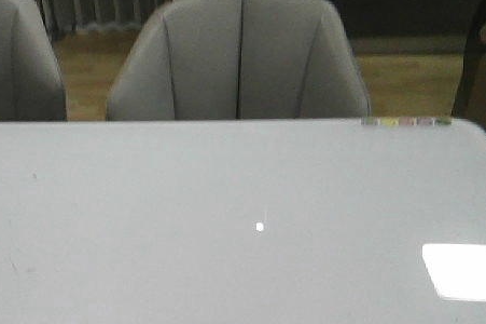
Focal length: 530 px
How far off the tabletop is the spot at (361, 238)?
Approx. 0.000 m.

